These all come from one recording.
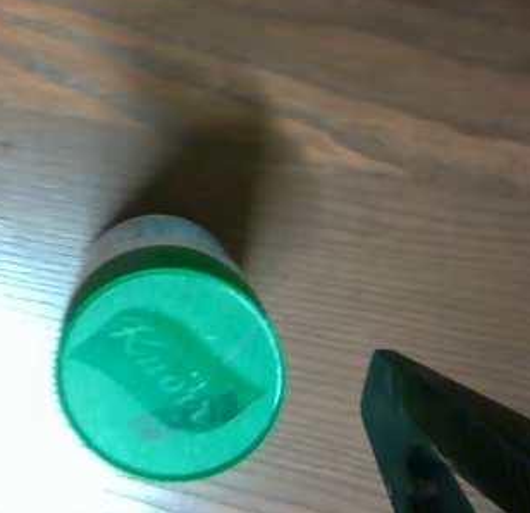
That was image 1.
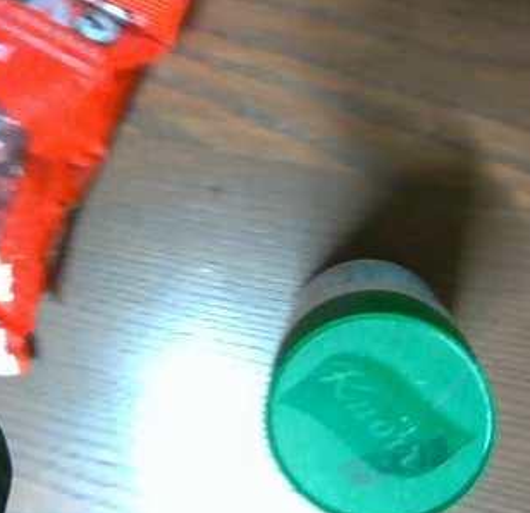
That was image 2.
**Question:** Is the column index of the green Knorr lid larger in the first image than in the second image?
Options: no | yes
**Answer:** no

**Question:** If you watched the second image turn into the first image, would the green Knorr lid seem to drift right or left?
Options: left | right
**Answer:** left

